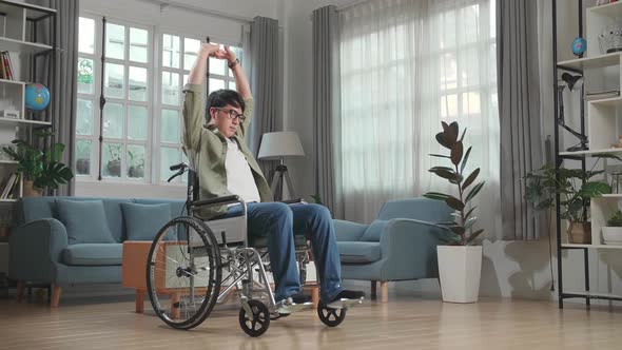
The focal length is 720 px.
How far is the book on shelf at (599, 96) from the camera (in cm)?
427.0
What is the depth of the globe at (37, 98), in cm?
519.5
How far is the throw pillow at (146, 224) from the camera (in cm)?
519.9
